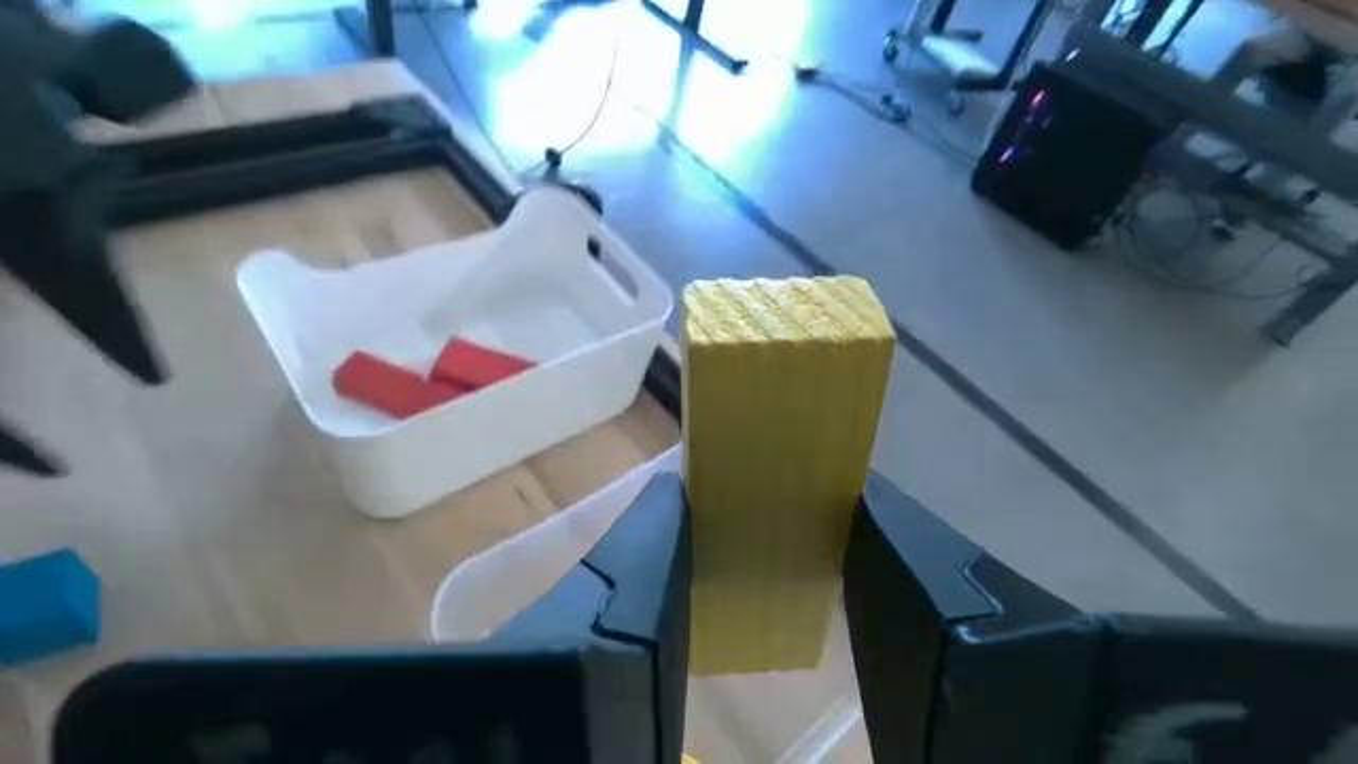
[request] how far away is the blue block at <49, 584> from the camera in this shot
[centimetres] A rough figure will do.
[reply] Estimated at 27 centimetres.
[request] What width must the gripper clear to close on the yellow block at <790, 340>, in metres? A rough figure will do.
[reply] Best guess: 0.02 metres.
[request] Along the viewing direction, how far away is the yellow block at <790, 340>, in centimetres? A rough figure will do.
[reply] The yellow block at <790, 340> sits about 8 centimetres away.
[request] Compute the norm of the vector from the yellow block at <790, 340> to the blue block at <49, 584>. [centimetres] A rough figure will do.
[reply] It's about 34 centimetres.
